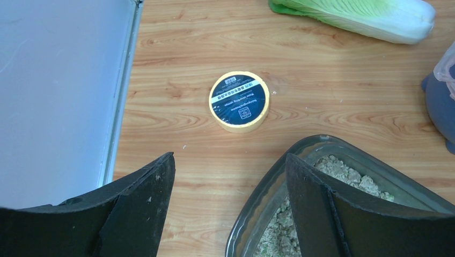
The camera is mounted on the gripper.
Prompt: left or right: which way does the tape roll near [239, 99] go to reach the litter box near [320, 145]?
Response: right

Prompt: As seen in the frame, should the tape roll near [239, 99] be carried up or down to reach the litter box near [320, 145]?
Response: down

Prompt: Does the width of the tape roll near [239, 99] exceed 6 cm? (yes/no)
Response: Yes.

